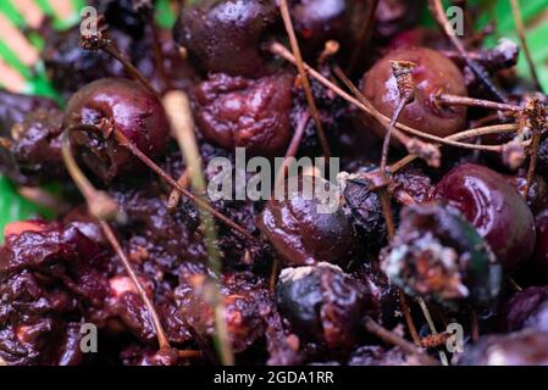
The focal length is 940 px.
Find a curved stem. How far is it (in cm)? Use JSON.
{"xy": [369, 109], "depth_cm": 16.8}
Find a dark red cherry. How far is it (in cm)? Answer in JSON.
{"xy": [442, 257], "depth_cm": 14.0}
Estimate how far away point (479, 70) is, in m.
0.182
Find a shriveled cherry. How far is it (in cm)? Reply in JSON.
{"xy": [491, 211], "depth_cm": 15.0}
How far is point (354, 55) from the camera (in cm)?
18.9
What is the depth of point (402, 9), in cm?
20.6
